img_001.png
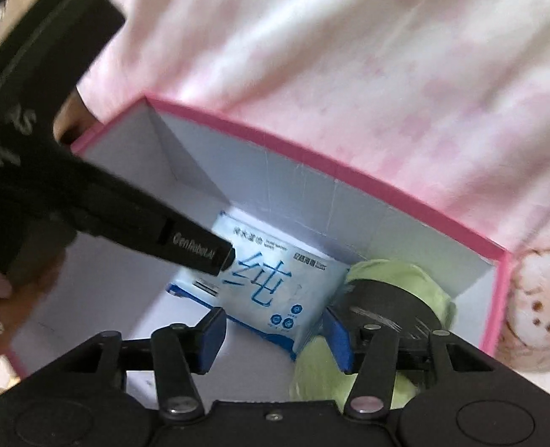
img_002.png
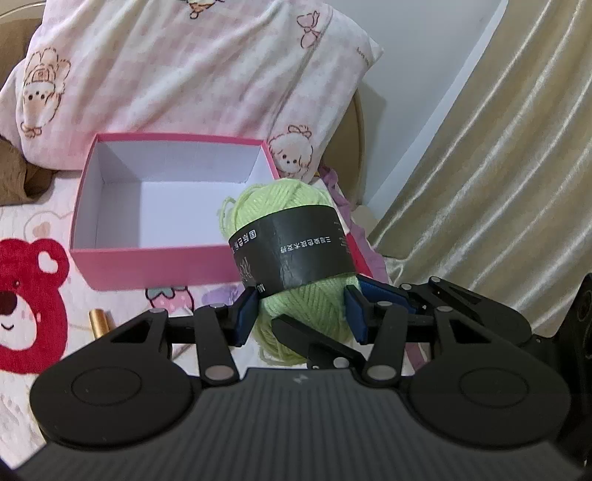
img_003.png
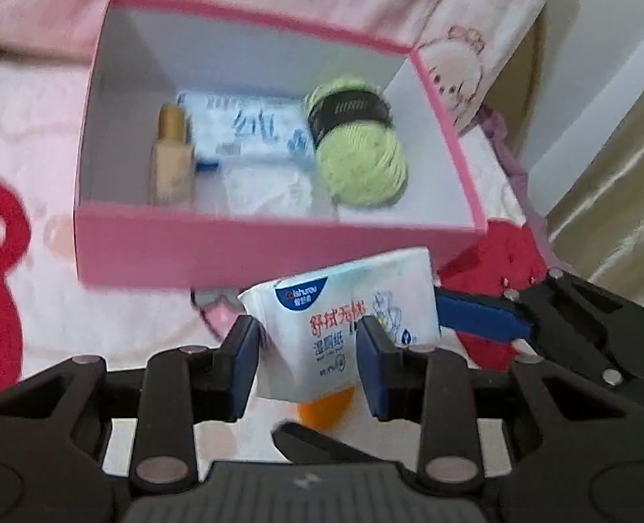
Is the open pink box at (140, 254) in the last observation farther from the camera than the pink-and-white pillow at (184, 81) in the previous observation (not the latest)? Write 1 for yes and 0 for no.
0
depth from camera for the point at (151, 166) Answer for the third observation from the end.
266 mm
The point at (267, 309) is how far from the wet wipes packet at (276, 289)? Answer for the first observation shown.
16 mm
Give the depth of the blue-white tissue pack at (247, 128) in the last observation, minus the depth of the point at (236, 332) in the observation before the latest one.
317 mm
